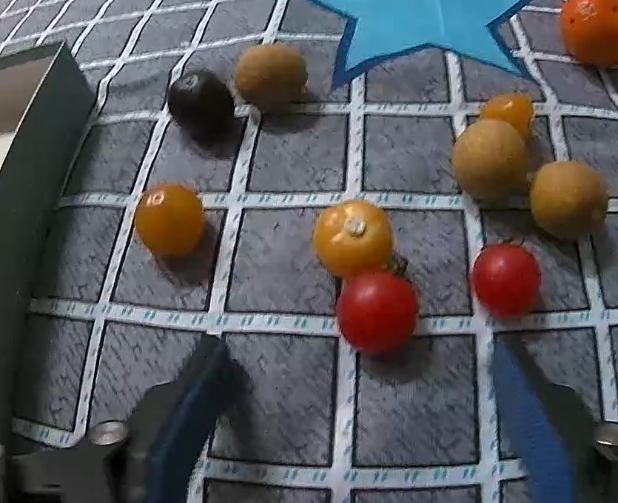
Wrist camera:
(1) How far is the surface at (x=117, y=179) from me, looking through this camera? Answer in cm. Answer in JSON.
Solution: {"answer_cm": 16.2}
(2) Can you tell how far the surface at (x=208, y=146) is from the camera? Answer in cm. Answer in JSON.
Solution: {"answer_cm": 16.5}
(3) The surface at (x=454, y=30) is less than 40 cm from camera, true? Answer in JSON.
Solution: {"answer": true}
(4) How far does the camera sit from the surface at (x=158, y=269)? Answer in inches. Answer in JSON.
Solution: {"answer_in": 5.6}
